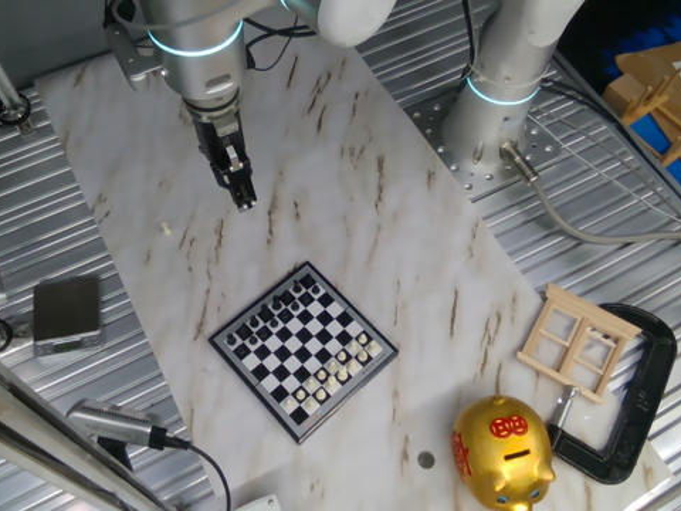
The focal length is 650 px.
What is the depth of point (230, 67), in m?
0.718
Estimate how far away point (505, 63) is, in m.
1.005
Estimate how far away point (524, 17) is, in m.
0.916
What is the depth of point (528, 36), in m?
0.947
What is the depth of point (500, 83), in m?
1.042
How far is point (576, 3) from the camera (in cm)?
92.1
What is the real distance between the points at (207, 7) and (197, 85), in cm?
10.7
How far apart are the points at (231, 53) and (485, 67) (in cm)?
48.8
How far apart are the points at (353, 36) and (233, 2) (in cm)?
12.8
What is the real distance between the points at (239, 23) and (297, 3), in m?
0.094
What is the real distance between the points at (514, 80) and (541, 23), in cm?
12.3
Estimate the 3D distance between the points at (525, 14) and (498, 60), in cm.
10.5
